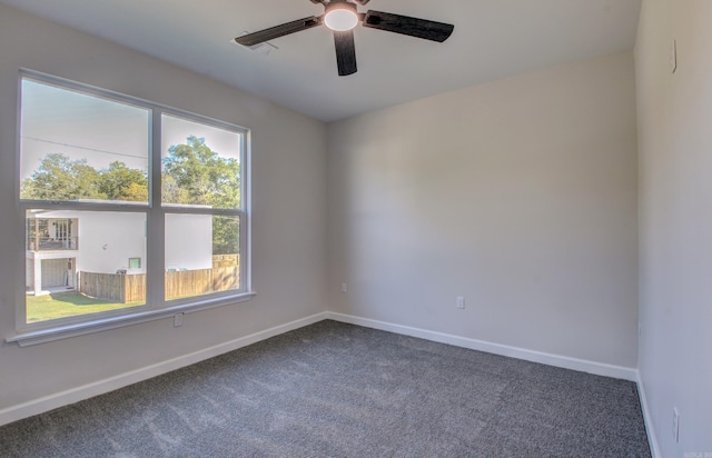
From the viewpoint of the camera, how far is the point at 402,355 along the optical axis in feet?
10.9

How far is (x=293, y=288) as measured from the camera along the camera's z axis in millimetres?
4211

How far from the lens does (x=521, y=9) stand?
225cm

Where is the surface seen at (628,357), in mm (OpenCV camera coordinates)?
(2201, 1040, 2760)

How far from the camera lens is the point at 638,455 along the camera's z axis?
1858 millimetres

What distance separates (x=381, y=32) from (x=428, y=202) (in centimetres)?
182

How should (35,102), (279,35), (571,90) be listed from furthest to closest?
(571,90) → (35,102) → (279,35)

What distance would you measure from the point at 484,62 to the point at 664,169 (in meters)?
1.76

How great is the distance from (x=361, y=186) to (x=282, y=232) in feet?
3.77

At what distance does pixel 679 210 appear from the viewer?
4.61ft

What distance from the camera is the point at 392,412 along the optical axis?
230 centimetres

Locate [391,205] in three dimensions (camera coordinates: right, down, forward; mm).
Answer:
(419, -286, 4078)

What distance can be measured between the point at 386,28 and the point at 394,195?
2273mm

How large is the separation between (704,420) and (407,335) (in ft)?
9.71

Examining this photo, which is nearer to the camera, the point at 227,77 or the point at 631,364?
the point at 631,364

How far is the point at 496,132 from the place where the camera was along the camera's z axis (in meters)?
3.34

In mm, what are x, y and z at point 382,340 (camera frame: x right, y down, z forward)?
(287, 1229, 3748)

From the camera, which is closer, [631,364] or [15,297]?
[15,297]

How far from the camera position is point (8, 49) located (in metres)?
2.19

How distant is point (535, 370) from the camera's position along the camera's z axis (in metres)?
2.95

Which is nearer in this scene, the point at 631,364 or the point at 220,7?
the point at 220,7

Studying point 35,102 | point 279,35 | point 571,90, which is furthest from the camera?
point 571,90

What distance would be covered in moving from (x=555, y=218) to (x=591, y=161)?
21.3 inches
